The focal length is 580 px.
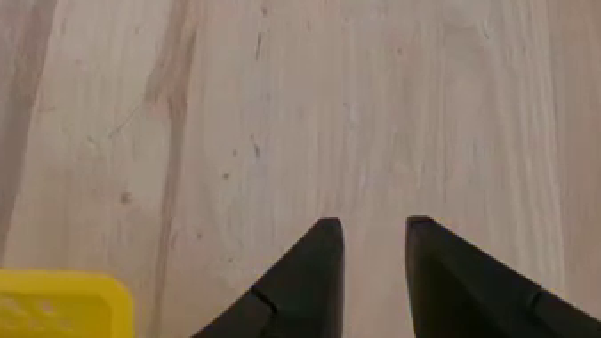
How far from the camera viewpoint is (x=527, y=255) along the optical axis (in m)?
0.205

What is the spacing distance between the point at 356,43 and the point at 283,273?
0.481 ft

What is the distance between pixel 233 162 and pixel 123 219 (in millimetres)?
39

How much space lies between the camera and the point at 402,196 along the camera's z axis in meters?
0.201

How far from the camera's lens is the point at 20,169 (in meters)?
0.179

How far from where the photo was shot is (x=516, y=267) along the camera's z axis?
0.665ft

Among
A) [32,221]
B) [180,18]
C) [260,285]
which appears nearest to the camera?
[260,285]

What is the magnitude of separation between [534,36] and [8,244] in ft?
0.669

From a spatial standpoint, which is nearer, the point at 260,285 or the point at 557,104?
the point at 260,285

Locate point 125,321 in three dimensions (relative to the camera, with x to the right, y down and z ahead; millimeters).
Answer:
(-36, 31, 122)

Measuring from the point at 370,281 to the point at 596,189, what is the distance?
97mm

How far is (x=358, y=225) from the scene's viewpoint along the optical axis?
195 mm

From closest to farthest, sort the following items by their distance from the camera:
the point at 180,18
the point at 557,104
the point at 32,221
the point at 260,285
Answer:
the point at 260,285
the point at 32,221
the point at 180,18
the point at 557,104

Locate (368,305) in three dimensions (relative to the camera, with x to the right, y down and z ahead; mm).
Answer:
(22, 44, 190)

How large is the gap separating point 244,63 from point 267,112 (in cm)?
2.0

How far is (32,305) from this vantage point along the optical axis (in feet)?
0.421

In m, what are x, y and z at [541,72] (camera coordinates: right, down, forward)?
(0.096, -0.038, 0.224)

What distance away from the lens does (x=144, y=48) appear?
196mm

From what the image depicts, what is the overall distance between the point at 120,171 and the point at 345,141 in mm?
76

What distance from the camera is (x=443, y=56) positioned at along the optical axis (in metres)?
0.217

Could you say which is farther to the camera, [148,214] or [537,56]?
[537,56]

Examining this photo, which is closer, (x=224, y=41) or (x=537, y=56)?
(x=224, y=41)

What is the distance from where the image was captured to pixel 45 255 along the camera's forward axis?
17.5 centimetres
